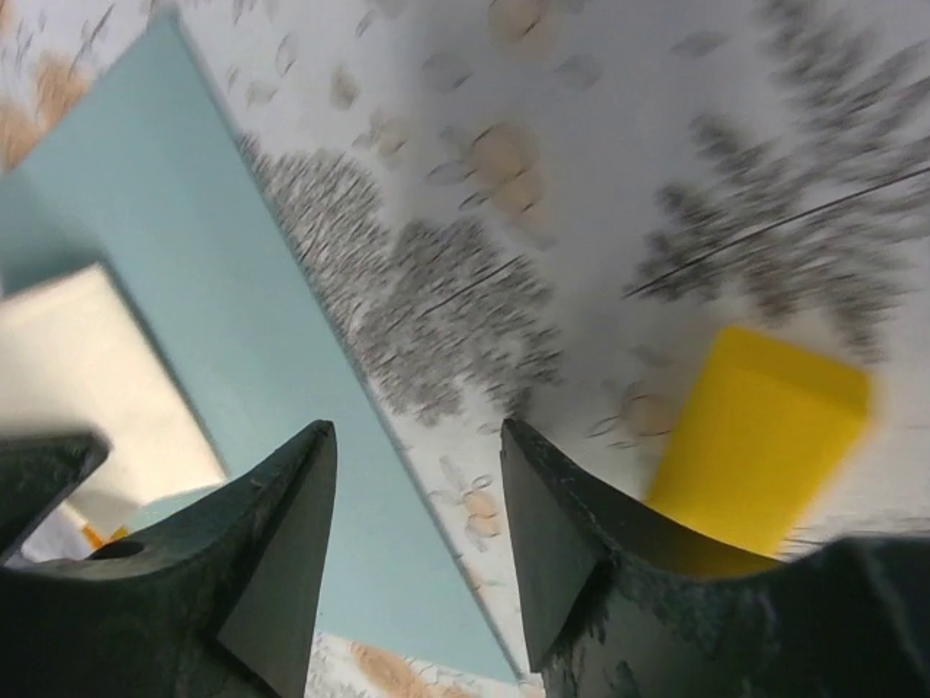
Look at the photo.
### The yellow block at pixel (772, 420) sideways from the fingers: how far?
Right 5.7 cm.

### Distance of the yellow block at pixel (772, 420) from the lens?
10.1 cm.

